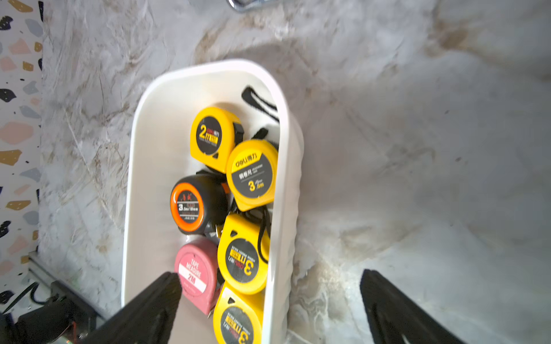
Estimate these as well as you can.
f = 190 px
Getting the fingertips onto the yellow tape measure at pixel x=217, y=129 requires moving 2.1 in to the left, 1.5 in up and 4.6 in forward.
The lateral correction needed for the pink tape measure at pixel x=196, y=264 is to the left.
The axial distance from the jaws to the white plastic storage box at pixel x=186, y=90 is 5.0 in.
To line the gripper up with the white plastic storage box, it needs to move 3.2 in to the left.
